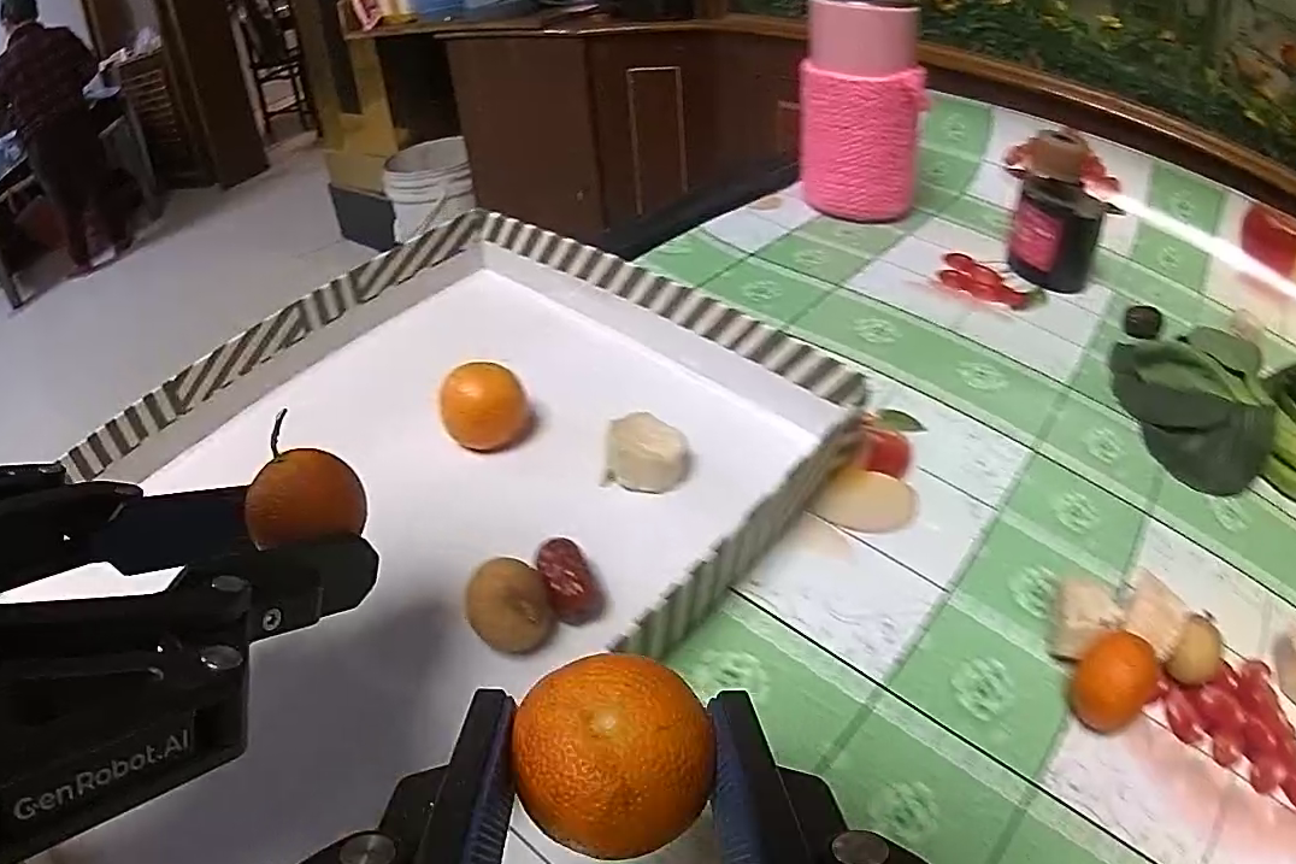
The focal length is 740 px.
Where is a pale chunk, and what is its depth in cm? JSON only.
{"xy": [648, 452], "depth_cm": 26.0}
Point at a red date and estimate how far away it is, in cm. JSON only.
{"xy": [570, 581], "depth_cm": 22.5}
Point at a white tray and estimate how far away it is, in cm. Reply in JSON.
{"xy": [714, 579], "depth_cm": 22.1}
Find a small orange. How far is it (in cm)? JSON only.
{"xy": [1118, 681], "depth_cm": 17.5}
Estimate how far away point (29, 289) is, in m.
2.645
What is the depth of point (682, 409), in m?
0.299
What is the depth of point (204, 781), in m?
0.198
